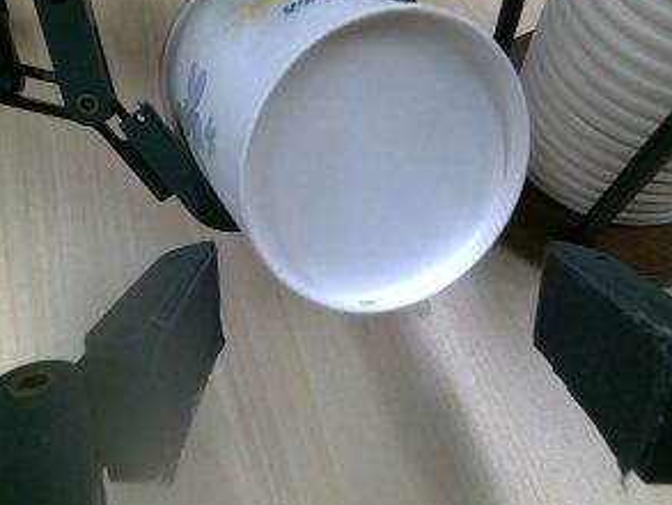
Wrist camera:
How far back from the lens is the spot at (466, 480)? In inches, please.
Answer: 5.7 in
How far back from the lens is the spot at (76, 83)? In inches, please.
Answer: 4.4 in
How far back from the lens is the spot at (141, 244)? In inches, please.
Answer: 7.2 in
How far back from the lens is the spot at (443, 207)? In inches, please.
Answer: 3.7 in
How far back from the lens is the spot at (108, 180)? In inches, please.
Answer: 7.6 in
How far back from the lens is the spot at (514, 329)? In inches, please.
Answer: 6.3 in
